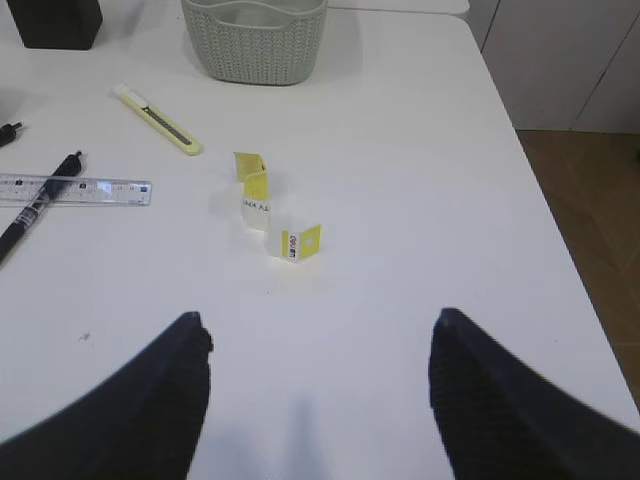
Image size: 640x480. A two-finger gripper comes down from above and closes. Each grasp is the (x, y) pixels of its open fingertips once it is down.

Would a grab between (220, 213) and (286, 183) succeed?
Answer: Yes

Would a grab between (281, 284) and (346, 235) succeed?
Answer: No

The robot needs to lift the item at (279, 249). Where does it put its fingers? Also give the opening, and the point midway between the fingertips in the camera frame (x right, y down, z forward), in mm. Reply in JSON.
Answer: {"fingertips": [[235, 225], [273, 211]], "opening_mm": 36, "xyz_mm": [-58, -3, 423]}

